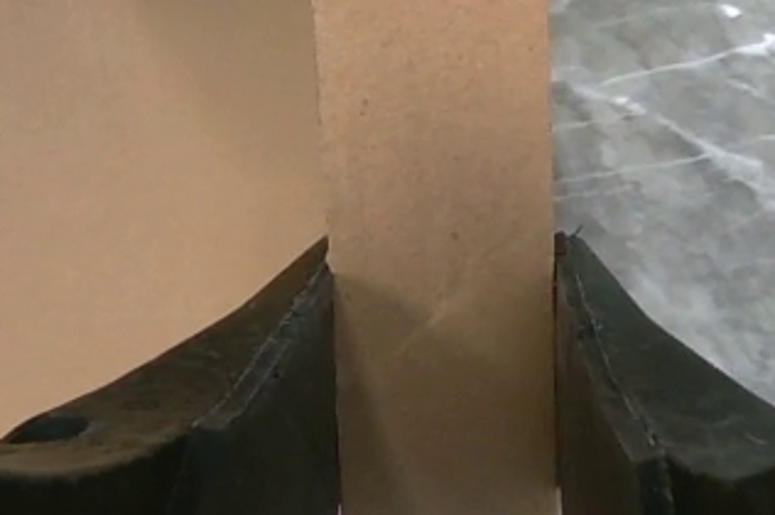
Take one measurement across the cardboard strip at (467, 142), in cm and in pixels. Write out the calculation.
True span: about 2.8 cm
Endpoints: (324, 146), (547, 140)
Span in the image = sqrt((547 - 324)^2 + (146 - 140)^2) = 223 px
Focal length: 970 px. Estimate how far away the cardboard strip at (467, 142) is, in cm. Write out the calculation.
Distance = focal length * true span / span in the image = 970 * 2.8 / 223 = 12.2 cm
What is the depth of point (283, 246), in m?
0.257
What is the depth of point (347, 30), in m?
0.118
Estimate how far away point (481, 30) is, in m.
0.121
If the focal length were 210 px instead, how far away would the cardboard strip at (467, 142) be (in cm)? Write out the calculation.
Distance = focal length * true span / span in the image = 210 * 2.8 / 223 = 2.6 cm
